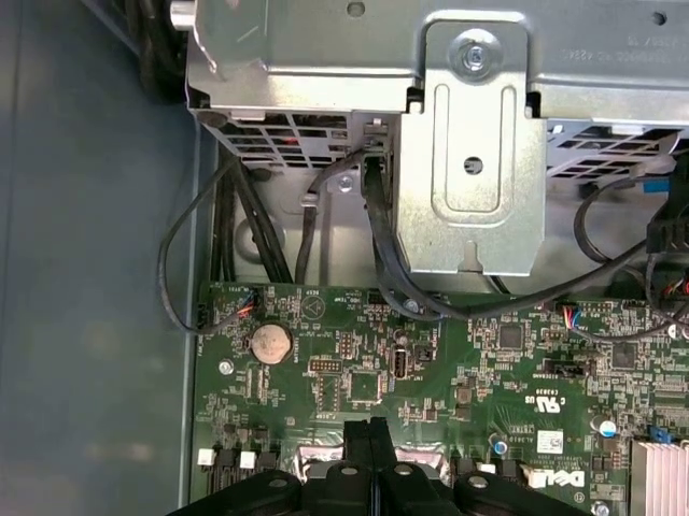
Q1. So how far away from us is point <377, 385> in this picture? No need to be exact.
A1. About 22 centimeters.

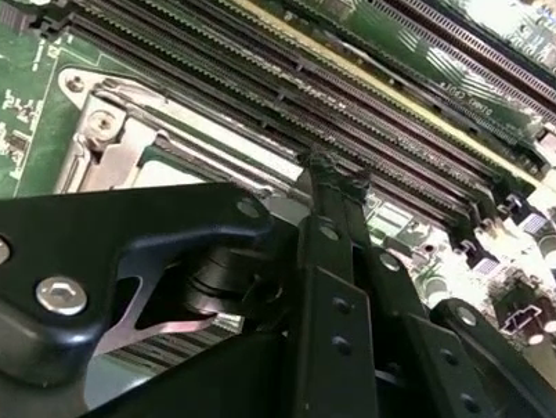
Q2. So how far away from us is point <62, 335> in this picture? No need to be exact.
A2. About 7 centimeters.

